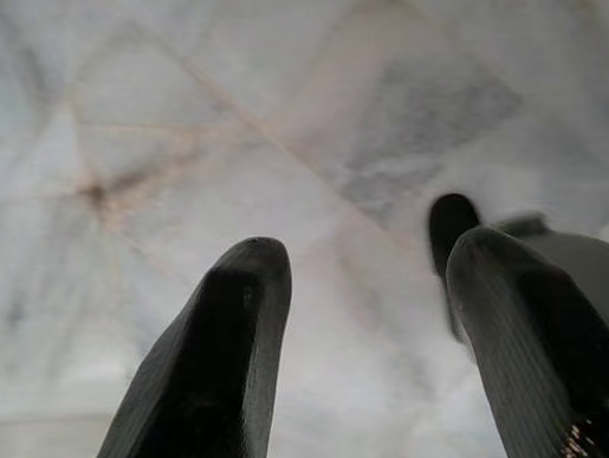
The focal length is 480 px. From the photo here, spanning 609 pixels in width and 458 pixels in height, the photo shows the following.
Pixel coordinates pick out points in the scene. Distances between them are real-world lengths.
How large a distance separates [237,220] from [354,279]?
0.181m

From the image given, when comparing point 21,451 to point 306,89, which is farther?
point 21,451

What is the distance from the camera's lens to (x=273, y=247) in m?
0.097

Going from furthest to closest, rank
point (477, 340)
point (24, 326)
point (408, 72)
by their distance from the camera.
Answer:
point (24, 326) > point (408, 72) > point (477, 340)

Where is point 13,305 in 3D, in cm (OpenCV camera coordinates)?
(-43.9, 11.6, 75.9)

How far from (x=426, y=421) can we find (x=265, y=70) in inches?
20.82

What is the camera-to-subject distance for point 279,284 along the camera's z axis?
93mm

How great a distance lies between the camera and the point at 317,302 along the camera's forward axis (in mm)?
666

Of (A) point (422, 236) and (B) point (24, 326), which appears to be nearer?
(A) point (422, 236)

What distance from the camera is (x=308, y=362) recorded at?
26.55 inches

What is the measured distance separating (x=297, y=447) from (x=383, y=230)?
0.331 meters

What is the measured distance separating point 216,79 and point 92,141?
0.204 m

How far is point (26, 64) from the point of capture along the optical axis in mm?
744

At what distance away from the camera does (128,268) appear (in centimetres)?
71.0

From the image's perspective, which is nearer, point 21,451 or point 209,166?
point 209,166

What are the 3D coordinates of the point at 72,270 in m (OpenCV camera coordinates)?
(-0.339, 0.061, 0.730)

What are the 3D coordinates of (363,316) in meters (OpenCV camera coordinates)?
(0.081, 0.120, 0.656)

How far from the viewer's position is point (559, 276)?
8.1 centimetres

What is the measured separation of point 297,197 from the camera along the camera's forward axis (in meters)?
0.662

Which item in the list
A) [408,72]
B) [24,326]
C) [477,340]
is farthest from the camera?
[24,326]

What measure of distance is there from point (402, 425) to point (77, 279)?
511 mm

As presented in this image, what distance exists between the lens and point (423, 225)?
2.082 ft

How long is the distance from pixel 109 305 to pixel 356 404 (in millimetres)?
382
